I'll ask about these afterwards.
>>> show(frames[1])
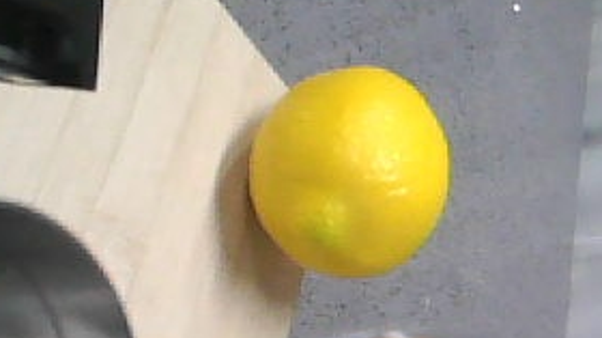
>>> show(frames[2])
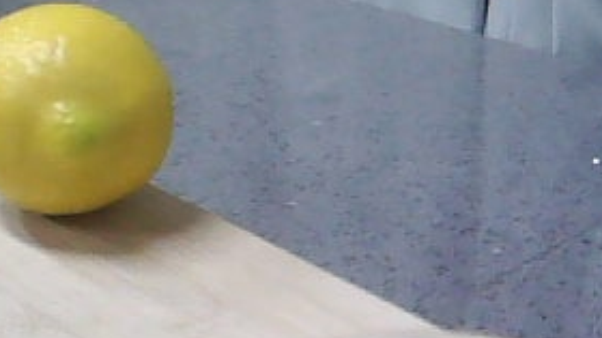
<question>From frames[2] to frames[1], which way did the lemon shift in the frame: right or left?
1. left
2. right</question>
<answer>2</answer>
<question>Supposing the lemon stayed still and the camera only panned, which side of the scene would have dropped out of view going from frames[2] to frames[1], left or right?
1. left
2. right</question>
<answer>2</answer>
